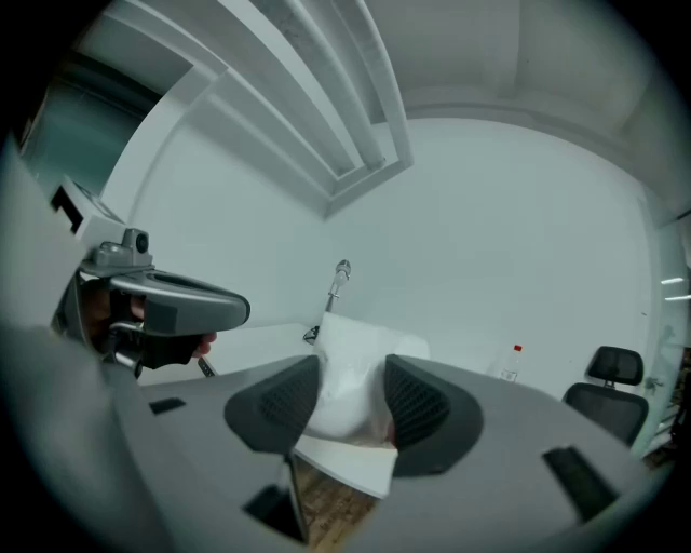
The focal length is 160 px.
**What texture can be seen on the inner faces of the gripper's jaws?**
They have a dark, textured surface with a fine grid-like pattern.

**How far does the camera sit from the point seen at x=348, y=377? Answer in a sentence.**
The point seen at x=348, y=377 appears at a camera distance of 0.11 meters.

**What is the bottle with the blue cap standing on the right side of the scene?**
The bottle's cap is actually red, and the bottle itself looks clear.

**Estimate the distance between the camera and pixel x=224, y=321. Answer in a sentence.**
From where the picture was taken, pixel x=224, y=321 is about 0.10 meters away.

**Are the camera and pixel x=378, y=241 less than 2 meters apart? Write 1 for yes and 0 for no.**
1

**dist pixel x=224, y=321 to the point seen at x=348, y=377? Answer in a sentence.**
Pixel x=224, y=321 and the point seen at x=348, y=377 sit about 0.10 meters from each other.

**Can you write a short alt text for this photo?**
Fisheye view from a gripper with two dark jaws around a soft-looking white item in a white-walled room.

